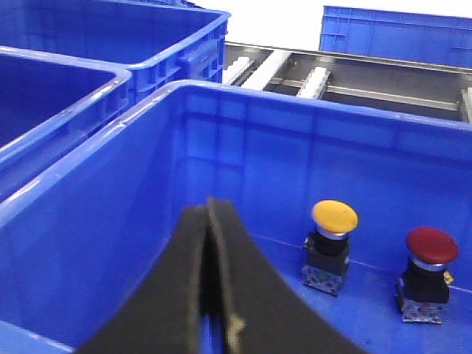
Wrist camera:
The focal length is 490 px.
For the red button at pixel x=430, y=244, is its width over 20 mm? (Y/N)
Y
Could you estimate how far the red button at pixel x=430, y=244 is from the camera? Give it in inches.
15.6 in from the camera.
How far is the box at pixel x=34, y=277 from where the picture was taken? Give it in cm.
Roughly 30.8 cm from the viewpoint.
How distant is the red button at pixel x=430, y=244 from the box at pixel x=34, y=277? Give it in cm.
roughly 30.2 cm
